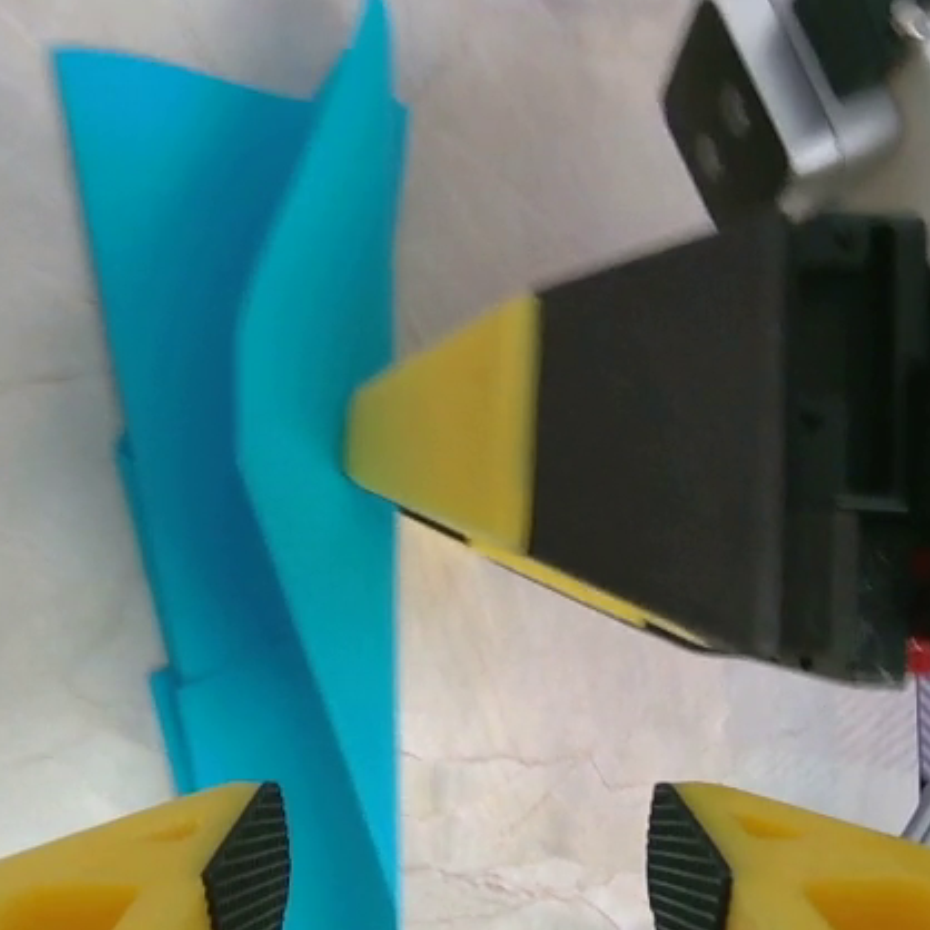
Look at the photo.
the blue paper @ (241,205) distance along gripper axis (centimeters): 9.0
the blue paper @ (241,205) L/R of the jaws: left
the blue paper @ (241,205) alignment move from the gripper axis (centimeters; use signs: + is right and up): [-3.8, 5.1]
